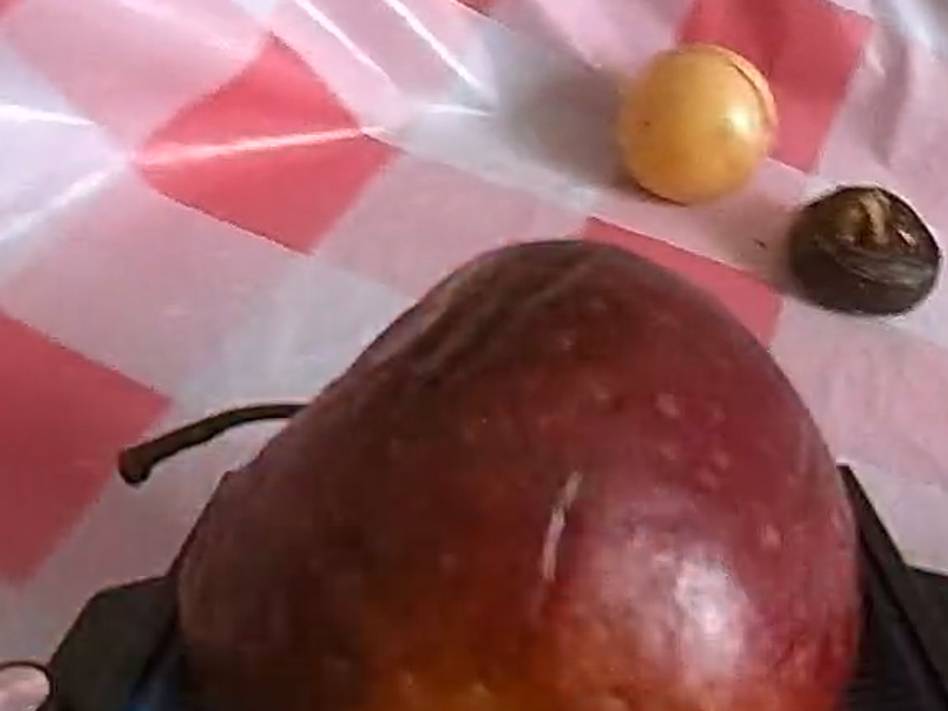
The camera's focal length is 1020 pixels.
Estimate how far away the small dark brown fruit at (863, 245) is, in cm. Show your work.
Actual size ~ 3.5 cm
Opposite edges: (854, 314), (872, 187)
Size in the image = sqrt((872 - 854)**2 + (314 - 187)**2) = 128 px
Distance = focal length * actual size / size in the image = 1020 * 3.5 / 128 = 27.9 cm
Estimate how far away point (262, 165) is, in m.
0.263
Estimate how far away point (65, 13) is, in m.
0.217
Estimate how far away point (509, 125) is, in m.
0.303
